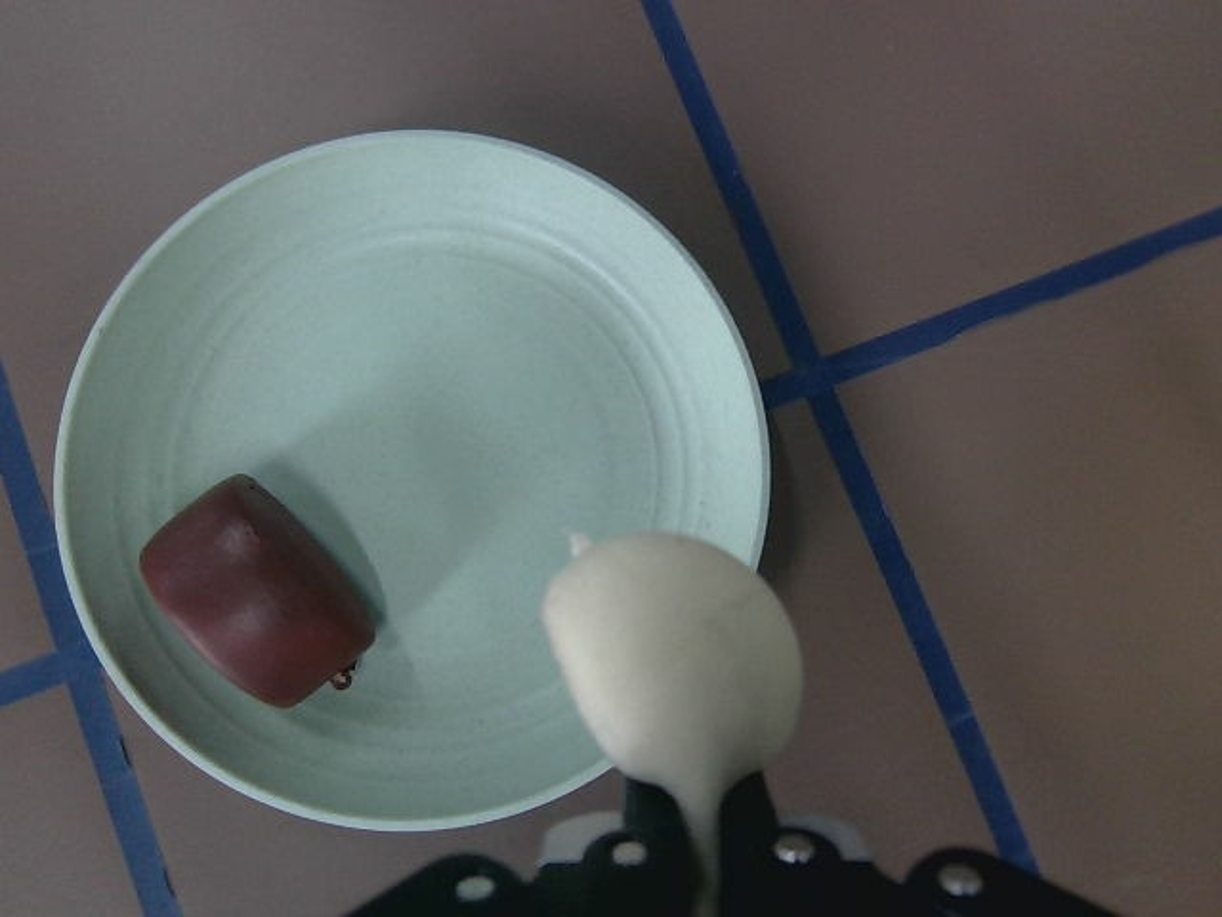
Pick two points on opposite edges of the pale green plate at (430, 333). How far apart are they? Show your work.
Actual span ≈ 19.7 cm
Opposite edges: (192, 761), (608, 187)
Span in pixels = √((608 - 192)² + (761 - 187)²) = 709 px
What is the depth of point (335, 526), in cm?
26.6
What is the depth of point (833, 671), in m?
0.28
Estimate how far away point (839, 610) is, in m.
0.28
